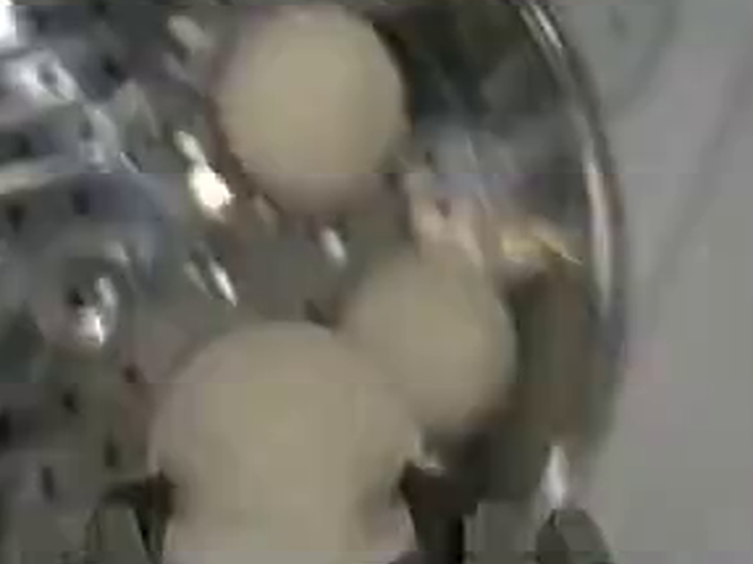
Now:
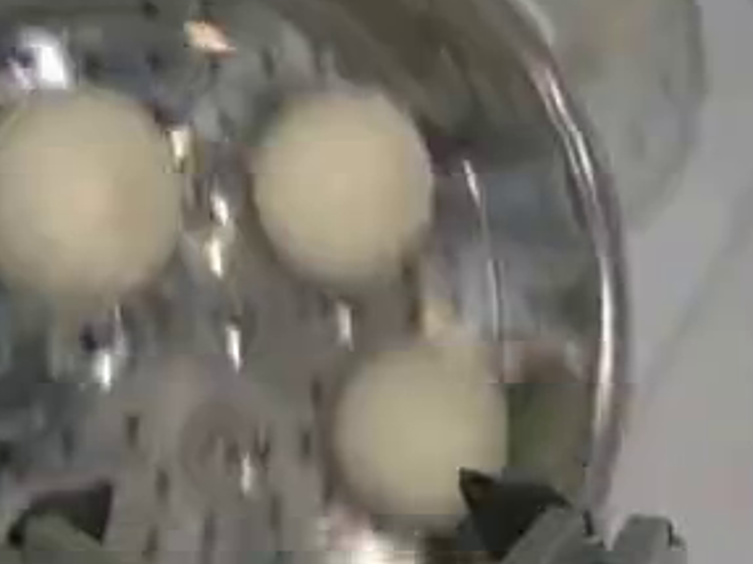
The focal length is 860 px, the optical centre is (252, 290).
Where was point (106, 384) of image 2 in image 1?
[99, 339]
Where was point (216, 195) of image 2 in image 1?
[182, 132]
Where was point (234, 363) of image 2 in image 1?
[228, 300]
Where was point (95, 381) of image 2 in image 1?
[87, 337]
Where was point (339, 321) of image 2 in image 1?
[328, 241]
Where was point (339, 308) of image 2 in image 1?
[325, 227]
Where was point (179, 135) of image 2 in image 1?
[136, 78]
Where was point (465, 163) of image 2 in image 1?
[436, 68]
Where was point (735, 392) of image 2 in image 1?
[749, 264]
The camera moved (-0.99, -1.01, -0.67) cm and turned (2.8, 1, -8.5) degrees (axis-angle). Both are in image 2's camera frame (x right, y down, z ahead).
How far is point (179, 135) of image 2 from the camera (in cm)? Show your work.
Match in image 1: (136, 78)
Lens distortion: small
With the camera's turn undone = (136, 78) rotated by (-2.8, -1, 8.5) degrees = (151, 106)
Parallax in y = 106 - 135 = -29 px
Pixels from centre = 106 - 290 = -184 px
Depth = (focal length * move down - pixels from centre * move ahead) / parallax = (860 * (-1.01) - (-184) * (-0.67)) / (-29) = (-868.6 - 123.28) / (-29) = -991.88 / (-29) = 34.2 cm
